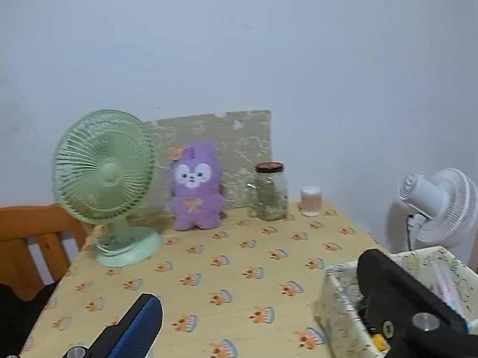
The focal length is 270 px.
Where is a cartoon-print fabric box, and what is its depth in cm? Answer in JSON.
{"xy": [355, 353], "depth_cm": 23.4}
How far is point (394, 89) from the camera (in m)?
0.77
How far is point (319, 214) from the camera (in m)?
0.73
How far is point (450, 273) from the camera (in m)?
0.32
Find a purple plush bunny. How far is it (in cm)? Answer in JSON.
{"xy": [197, 201], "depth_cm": 64.5}
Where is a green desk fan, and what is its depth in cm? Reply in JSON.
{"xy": [104, 157], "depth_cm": 40.4}
